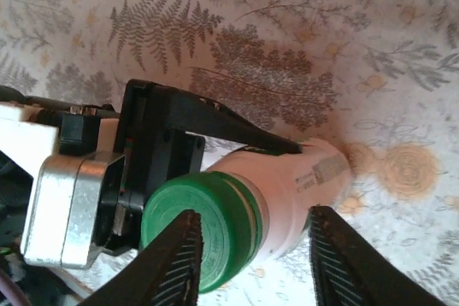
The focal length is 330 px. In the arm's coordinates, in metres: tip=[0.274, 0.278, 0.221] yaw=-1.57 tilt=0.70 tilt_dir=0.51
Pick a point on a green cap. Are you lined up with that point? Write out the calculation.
Green cap: pixel (224, 202)
Where the gripper would land if it went straight down: (315, 193)
Gap right in the picture ≈ -0.017 m
Gap up in the picture ≈ 0.004 m
Picture right, in the arm's axes = (cos(yaw), sin(yaw)) = (cos(-1.57), sin(-1.57)) = (0.001, -1.000)
Picture up, in the arm's axes = (-sin(yaw), cos(yaw)) = (1.000, 0.001)
Move = gap right * picture right + gap up * picture up = -0.017 * (0.001, -1.000) + 0.004 * (1.000, 0.001) = (0.004, 0.017) m
Target = tip + move = (0.274, 0.278) + (0.004, 0.017) = (0.278, 0.295) m
Distance to move = sqrt(0.004^2 + 0.017^2) = 0.017 m
Lined up (within 0.02 m)? 0.017 < 0.02, so yes
